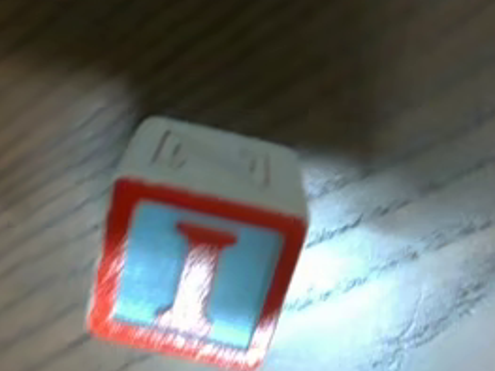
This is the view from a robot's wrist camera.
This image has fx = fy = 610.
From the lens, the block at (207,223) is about 8.8 centimeters away.
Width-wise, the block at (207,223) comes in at 2.9 centimeters.
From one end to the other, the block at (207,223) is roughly 4.0 centimeters.
